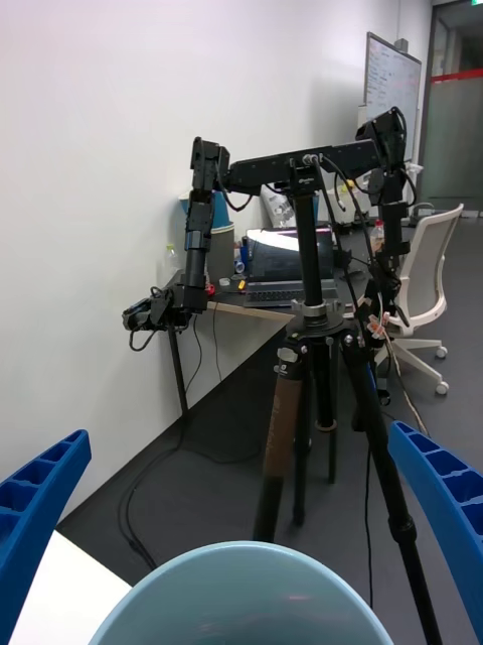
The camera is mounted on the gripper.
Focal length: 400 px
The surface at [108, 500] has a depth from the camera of 158.4cm.
